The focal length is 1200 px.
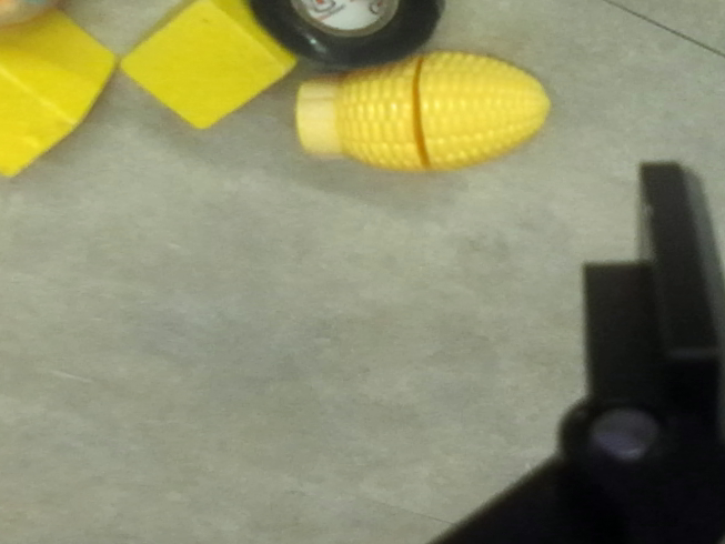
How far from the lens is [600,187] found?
423mm

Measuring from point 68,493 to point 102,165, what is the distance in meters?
0.239

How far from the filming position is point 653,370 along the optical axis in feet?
0.385

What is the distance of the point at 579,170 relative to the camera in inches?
16.45

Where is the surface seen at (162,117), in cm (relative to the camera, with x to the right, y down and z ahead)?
(-6.7, -5.4, 43.4)

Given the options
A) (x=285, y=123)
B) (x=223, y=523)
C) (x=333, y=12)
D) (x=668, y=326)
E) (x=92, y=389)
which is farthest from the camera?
(x=223, y=523)

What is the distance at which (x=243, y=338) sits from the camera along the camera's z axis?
524 mm

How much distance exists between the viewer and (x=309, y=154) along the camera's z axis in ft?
1.429

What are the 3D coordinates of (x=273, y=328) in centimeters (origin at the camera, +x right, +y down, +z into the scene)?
(-3.5, 2.3, 51.5)

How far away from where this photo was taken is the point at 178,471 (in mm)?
610

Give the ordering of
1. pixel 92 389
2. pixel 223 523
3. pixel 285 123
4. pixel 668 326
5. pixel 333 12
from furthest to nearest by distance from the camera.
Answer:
pixel 223 523 > pixel 92 389 > pixel 285 123 > pixel 333 12 > pixel 668 326

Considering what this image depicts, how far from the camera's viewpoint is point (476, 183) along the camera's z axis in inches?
17.03

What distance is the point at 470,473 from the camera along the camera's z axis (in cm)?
57.5

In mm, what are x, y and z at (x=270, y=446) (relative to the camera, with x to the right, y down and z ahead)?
(-40, 81, 583)

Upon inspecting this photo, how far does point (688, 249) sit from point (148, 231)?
378 mm

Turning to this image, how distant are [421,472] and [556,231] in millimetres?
181

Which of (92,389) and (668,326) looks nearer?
(668,326)

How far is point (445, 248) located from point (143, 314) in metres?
0.137

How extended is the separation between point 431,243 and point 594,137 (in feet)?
0.274

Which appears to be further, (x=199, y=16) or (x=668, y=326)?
(x=199, y=16)

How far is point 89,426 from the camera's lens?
0.593 meters

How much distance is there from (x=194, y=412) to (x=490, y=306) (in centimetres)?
15.9
